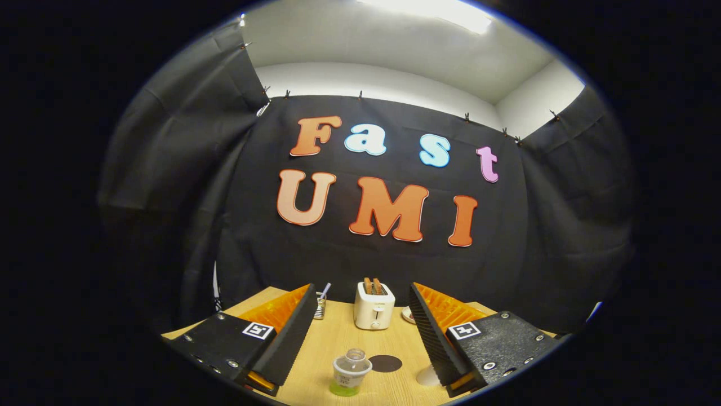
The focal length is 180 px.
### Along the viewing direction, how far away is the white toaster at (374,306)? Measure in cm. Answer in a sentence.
In this image, the depth of the white toaster at (374,306) is roughly 50.2 cm.

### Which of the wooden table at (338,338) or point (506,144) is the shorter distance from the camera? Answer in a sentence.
Between the wooden table at (338,338) and point (506,144), the one closer to the camera is the wooden table at (338,338).

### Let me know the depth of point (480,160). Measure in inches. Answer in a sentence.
Point (480,160) has a depth from the camera of 36.8 in.

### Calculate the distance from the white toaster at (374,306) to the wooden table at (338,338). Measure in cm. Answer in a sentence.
As the crow flies, the white toaster at (374,306) to the wooden table at (338,338) is 16.7 cm.

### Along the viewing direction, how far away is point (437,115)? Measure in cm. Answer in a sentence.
The depth of point (437,115) is 102.9 cm.

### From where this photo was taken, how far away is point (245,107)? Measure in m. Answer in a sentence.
In this image, the depth of point (245,107) is roughly 0.787 m.

